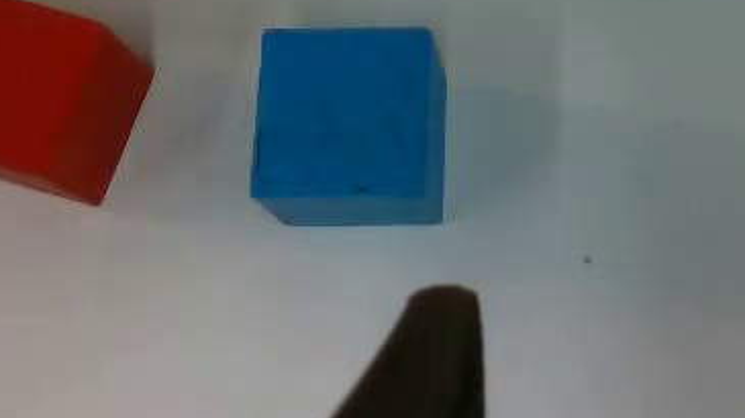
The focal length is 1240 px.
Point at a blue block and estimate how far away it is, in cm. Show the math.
Position in the image: (350, 98)
Edge pixels: (349, 29), (349, 225)
Apparent size = 225 - 29 = 196 px
Actual size ≈ 5.9 cm
Depth = focal length * actual size / apparent size = 1240 * 5.9 / 196 = 37.3 cm
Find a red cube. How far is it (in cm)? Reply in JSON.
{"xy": [23, 92], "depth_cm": 35.8}
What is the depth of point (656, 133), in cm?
39.8
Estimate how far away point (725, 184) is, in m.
0.392
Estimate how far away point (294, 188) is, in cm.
34.4
